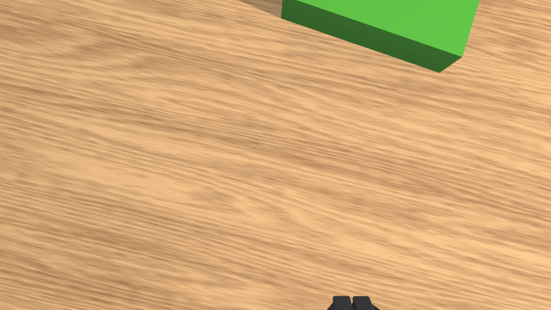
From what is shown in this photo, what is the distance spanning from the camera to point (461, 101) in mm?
275

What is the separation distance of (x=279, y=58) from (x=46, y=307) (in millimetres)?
227

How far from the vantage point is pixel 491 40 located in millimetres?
280

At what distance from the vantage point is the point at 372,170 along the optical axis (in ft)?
0.881

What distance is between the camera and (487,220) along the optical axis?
0.877ft

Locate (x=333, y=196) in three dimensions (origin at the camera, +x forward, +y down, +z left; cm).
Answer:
(26.6, 2.8, -4.0)

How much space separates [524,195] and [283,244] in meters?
0.170

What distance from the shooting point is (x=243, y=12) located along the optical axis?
0.277 metres

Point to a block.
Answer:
(393, 26)

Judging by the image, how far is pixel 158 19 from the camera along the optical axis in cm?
27.5

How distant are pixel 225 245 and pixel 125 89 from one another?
127 mm

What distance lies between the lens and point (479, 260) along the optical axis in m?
0.264

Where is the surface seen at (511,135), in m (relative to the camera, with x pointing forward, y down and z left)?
(0.273, -0.014, -0.165)

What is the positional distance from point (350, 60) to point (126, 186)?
0.177 m

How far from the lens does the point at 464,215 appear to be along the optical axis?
267mm
